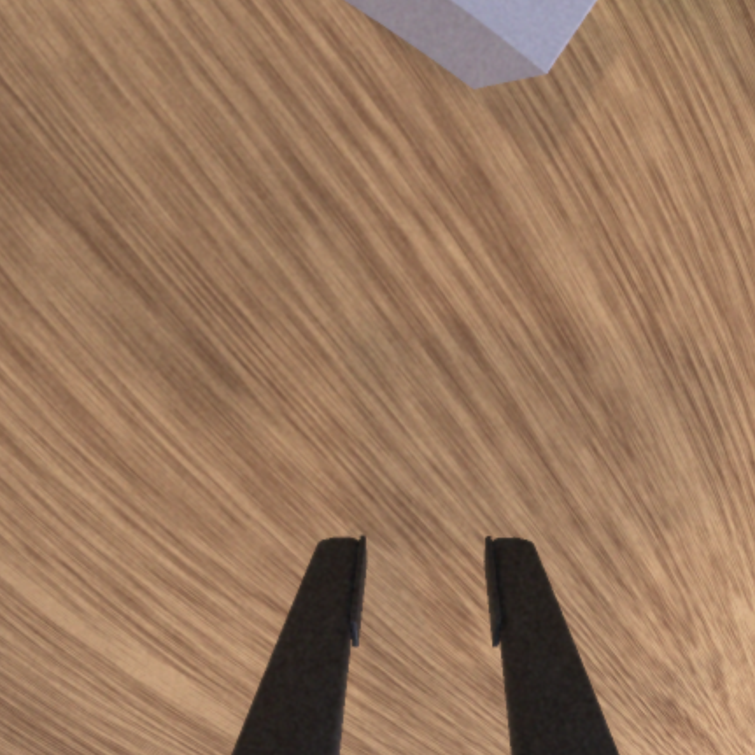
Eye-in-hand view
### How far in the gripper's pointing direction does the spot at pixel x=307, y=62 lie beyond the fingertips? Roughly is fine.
~22 mm.

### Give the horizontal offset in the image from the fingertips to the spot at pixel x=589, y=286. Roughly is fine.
Right: 30 mm.

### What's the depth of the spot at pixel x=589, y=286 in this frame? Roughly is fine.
~113 mm.

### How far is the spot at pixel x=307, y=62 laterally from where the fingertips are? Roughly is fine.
Left: 17 mm.

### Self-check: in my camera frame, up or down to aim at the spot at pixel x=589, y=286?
Up.

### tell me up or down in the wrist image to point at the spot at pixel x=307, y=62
Up.

